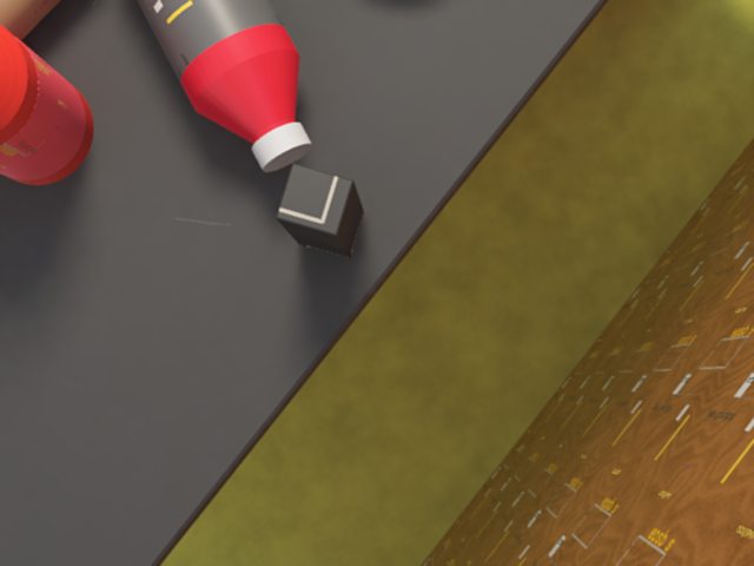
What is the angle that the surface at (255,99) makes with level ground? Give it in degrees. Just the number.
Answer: 32
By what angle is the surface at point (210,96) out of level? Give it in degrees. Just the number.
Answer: 53
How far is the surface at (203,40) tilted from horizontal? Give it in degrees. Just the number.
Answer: 18
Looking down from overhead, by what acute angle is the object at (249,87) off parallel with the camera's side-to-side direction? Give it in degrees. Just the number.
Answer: 62
